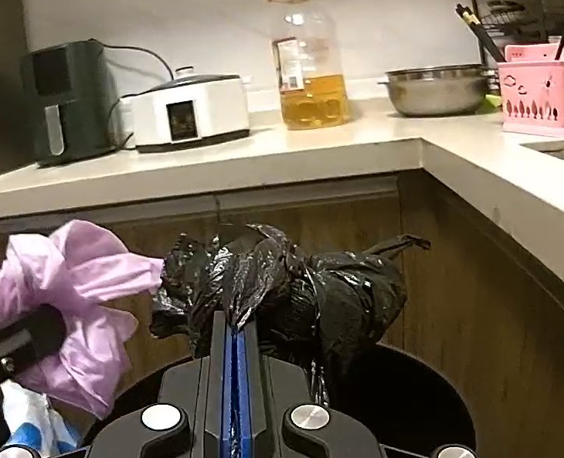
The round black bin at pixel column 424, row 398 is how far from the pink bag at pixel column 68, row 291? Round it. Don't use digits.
Nine inches.
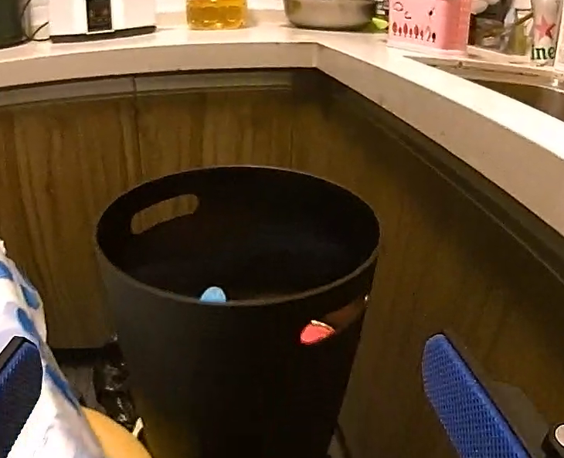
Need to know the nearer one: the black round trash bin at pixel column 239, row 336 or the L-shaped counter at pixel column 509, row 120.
The black round trash bin.
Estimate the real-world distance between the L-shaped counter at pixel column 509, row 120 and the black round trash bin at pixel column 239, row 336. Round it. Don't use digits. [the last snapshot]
Eleven inches.
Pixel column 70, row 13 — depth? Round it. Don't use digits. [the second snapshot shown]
Thirty-five inches.
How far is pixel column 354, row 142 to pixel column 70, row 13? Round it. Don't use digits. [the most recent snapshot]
Twenty-seven inches.
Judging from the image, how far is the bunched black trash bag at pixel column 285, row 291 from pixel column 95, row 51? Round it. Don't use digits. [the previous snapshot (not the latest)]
Forty-six inches.
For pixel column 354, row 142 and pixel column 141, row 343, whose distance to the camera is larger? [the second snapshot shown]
Pixel column 354, row 142.
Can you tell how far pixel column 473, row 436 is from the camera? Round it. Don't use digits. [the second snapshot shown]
Three inches.
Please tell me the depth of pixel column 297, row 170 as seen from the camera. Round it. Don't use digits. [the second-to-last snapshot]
Twenty-eight inches.
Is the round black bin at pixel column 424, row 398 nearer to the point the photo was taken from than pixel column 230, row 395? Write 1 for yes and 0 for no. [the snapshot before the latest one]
0
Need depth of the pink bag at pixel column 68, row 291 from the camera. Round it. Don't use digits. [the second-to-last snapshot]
Six inches.
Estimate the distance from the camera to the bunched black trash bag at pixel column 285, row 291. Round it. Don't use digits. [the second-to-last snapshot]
Five inches.
